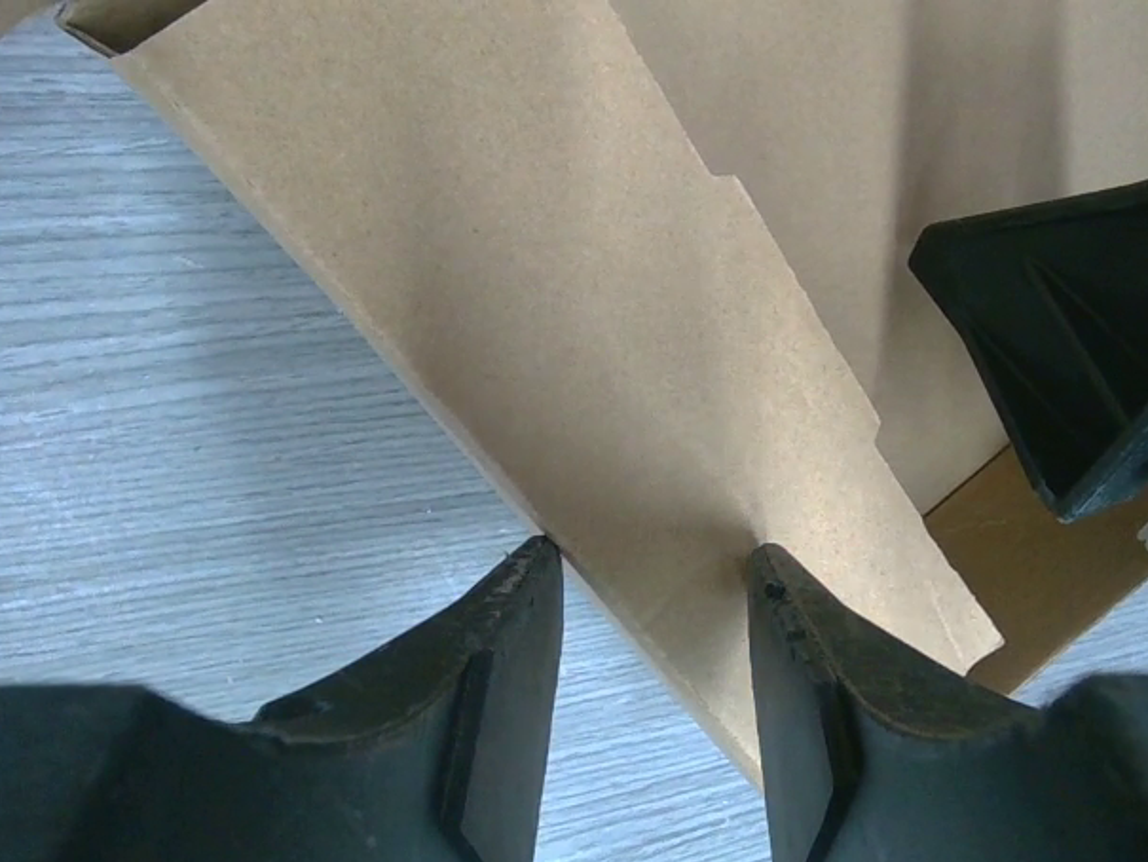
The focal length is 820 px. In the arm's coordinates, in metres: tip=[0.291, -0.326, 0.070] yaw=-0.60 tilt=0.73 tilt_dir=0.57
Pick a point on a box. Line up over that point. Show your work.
Box: at (602, 194)
Going straight down, the gripper lands at: (652, 559)
Offset right in the picture ~ -0.009 m
Offset up in the picture ~ 0.063 m
Picture right, in the arm's axes = (cos(yaw), sin(yaw)) = (cos(-0.60), sin(-0.60)) = (0.825, -0.565)
Picture up, in the arm's axes = (-sin(yaw), cos(yaw)) = (0.565, 0.825)
Move = offset right * picture right + offset up * picture up = -0.009 * (0.825, -0.565) + 0.063 * (0.565, 0.825) = (0.028, 0.057) m
New position = tip + move = (0.291, -0.326) + (0.028, 0.057) = (0.319, -0.269) m
Length of the move = sqrt(0.028**2 + 0.057**2) = 0.064 m
Lined up before the move (within 0.02 m)? 0.064 >= 0.02, so no
